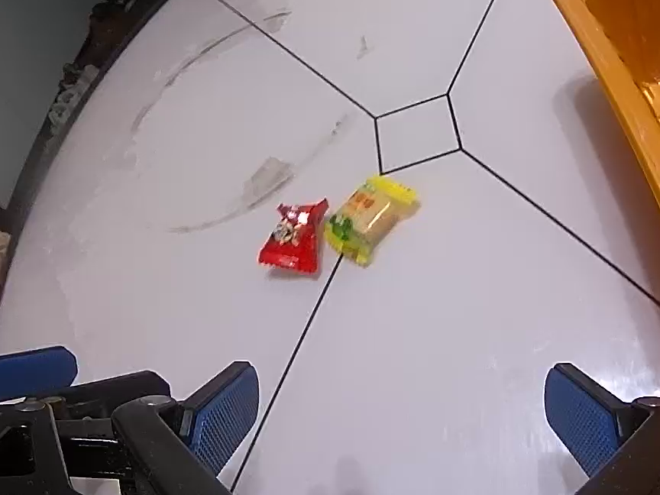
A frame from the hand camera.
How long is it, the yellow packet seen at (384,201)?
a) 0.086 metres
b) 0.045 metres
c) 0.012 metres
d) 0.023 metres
b)
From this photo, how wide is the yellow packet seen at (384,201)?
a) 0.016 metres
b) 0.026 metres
b)
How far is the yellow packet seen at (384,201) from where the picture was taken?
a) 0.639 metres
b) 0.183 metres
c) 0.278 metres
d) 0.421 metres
c)
